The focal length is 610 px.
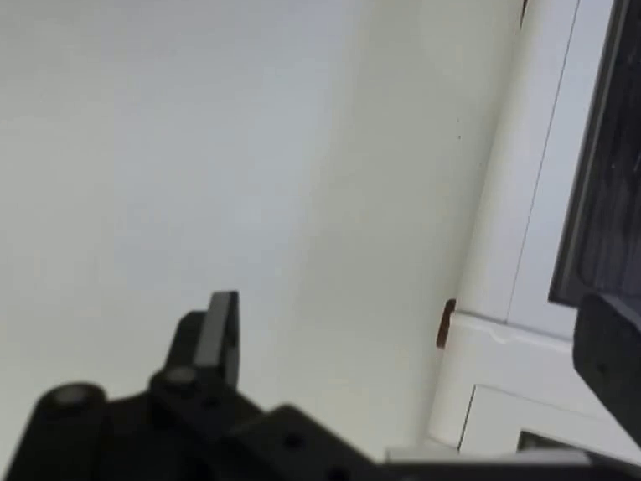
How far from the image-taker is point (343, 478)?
0.274 feet

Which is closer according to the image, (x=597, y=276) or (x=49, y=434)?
(x=49, y=434)

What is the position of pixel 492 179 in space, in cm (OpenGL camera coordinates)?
(8.8, 3.1, -32.3)

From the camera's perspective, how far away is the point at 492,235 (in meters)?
0.315

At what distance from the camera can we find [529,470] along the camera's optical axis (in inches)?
3.78

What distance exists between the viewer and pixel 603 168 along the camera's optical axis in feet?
1.023

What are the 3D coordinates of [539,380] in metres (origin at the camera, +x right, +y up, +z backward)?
(0.103, -0.066, -0.296)

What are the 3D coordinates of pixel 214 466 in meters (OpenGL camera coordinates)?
(-0.017, -0.036, -0.097)

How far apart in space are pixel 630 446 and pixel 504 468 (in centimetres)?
22.5

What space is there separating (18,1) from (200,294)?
24.0 cm

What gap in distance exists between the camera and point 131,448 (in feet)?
0.351

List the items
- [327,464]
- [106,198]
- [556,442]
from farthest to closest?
[106,198], [556,442], [327,464]

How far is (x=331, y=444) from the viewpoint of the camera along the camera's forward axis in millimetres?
90

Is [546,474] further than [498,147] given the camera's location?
No

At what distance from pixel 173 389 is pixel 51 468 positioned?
2.6 cm

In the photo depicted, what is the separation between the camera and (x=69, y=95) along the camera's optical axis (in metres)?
0.404

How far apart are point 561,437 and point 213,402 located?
9.11 inches

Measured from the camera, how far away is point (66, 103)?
403 mm

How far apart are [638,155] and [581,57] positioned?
59 millimetres

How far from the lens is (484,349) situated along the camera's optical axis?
30.4cm

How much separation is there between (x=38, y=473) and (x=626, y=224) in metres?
0.290

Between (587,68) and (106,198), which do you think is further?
(106,198)

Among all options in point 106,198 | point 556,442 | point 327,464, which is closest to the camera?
point 327,464
